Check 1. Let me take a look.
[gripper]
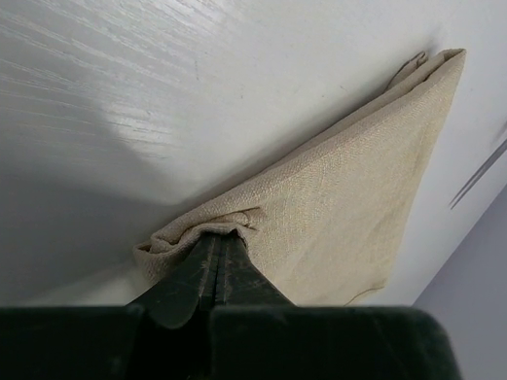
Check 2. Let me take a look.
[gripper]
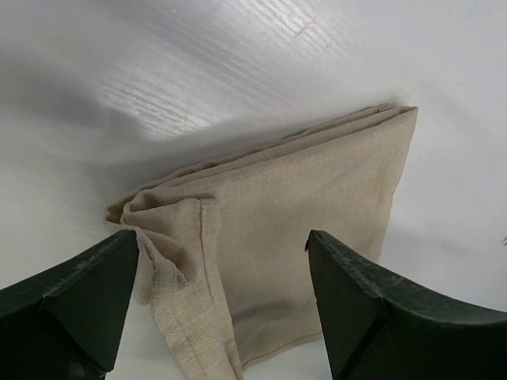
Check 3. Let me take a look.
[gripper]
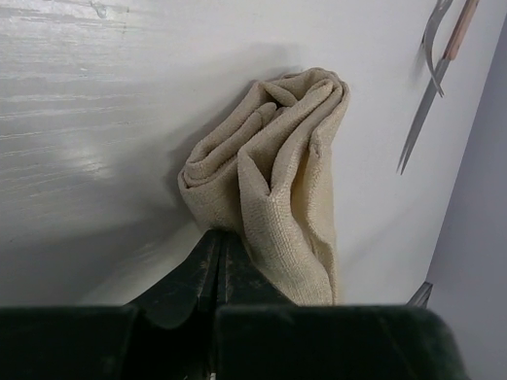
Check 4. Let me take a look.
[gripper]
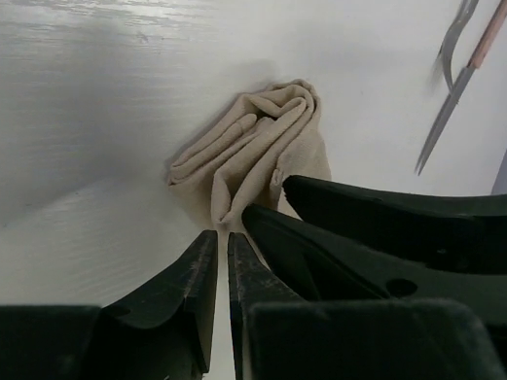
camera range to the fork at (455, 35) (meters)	0.342
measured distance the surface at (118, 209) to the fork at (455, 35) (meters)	0.326
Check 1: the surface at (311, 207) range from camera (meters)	0.189
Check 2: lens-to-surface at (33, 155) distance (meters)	0.170
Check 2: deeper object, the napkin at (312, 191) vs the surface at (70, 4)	napkin at (312, 191)
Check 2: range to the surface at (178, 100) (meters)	0.182
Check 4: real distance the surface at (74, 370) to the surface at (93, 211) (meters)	0.142
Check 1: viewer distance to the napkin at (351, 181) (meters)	0.203
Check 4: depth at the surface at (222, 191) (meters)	0.170
